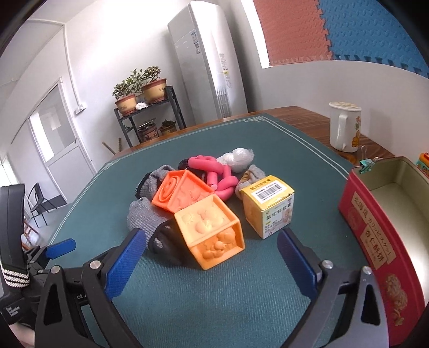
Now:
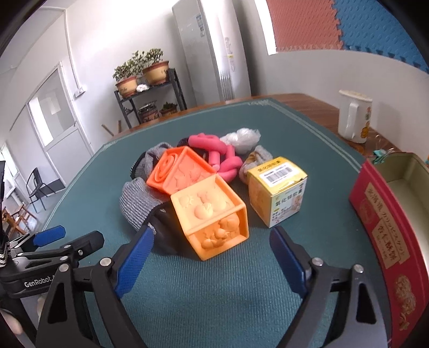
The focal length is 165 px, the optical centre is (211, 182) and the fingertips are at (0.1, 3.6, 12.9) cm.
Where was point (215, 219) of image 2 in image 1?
[213, 233]
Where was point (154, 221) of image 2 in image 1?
[160, 236]
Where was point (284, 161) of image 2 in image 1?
[274, 179]
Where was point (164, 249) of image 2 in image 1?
[170, 261]
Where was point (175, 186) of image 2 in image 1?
[178, 205]
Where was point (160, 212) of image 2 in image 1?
[165, 228]
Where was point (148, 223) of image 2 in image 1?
[155, 238]
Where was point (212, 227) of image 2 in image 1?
[211, 240]
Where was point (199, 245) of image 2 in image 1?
[201, 256]
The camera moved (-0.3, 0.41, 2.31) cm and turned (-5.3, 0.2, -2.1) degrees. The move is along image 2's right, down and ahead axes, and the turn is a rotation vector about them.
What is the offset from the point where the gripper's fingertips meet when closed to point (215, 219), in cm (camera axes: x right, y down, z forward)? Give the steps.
In image 1: (213, 233)
Lens distortion: small
Corrected for the turn = (213, 233) rotated by (5.3, -0.2, 2.1) degrees = (211, 217)
Disparity in x = 211 − 215 = -4 px, too small to triangulate
Depth by eye ≈ 12.8 cm
Right of the camera = (x − centre x) × depth / focal length = (215 − 211) × 12.8 / 165 = 0.3 cm
Down from the camera = (y − centre y) × depth / focal length = (219 − 182) × 12.8 / 165 = 2.9 cm
From the fingertips = (right, down, depth) − fingertips = (0.3, 2.9, 12.8) − (0.1, 3.6, 12.9) = (0.2, -0.7, -0.1) cm
Between the fingers? yes
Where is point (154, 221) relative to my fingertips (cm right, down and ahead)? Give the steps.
In image 1: (160, 236)
Lens distortion: small
Corrected for the turn = (160, 236) rotated by (5.3, -0.2, 2.1) degrees = (159, 218)
Disparity in x = 159 − 154 = 5 px, too small to triangulate
Depth by eye ≈ 15.9 cm
Right of the camera ≈ -5.8 cm
Down from the camera ≈ 4.0 cm
From the fingertips = (right, down, depth) − fingertips = (-5.8, 4.0, 15.9) − (0.1, 3.6, 12.9) = (-5.9, 0.4, 3.0) cm
Between the fingers? no
